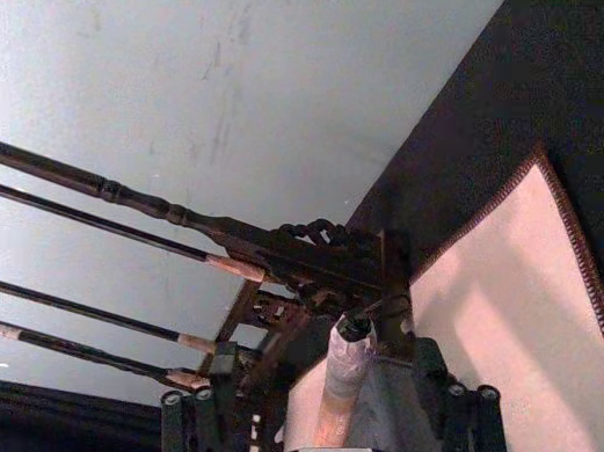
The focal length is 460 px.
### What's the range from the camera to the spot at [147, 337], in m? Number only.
0.793

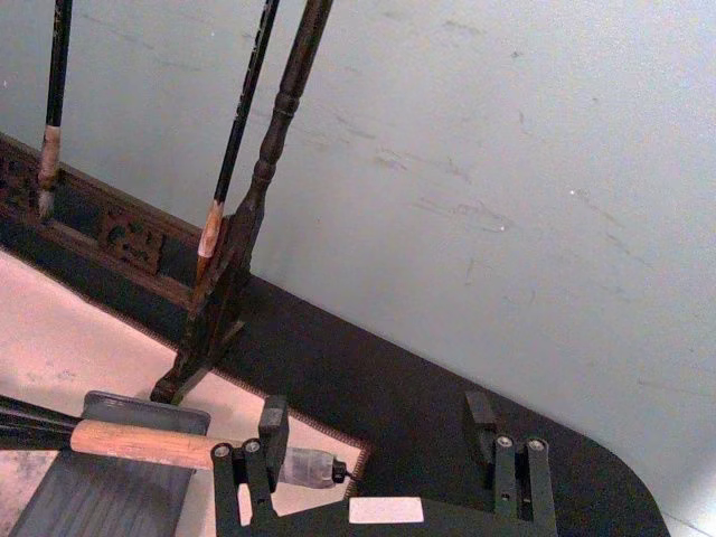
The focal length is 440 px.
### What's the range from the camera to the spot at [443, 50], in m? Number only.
0.358

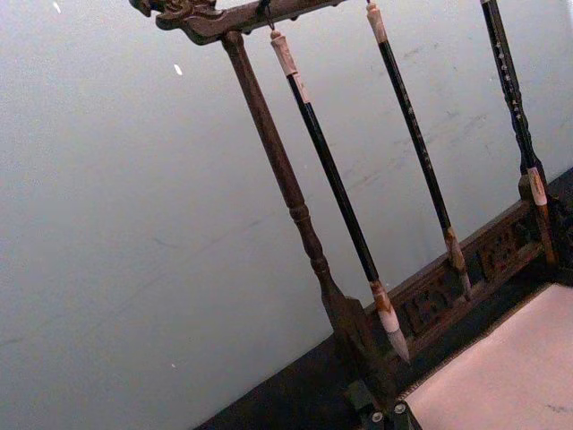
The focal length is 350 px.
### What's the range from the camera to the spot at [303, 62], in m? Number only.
0.372

